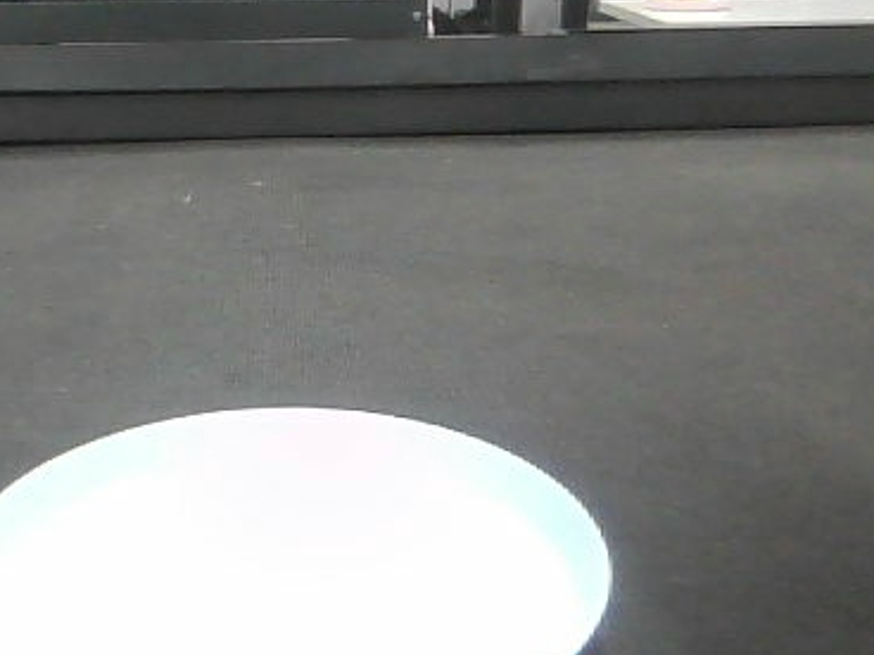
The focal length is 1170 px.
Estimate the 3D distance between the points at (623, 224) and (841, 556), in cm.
40.5
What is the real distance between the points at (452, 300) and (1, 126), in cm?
56.5
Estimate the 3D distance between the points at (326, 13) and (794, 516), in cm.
151.4
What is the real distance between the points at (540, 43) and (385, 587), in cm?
75.3
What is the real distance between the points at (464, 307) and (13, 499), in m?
0.30
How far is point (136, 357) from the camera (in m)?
0.54
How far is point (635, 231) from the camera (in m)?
0.71
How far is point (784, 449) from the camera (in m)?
0.44
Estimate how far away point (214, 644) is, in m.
0.32
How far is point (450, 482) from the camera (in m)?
0.40
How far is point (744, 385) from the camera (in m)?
0.49
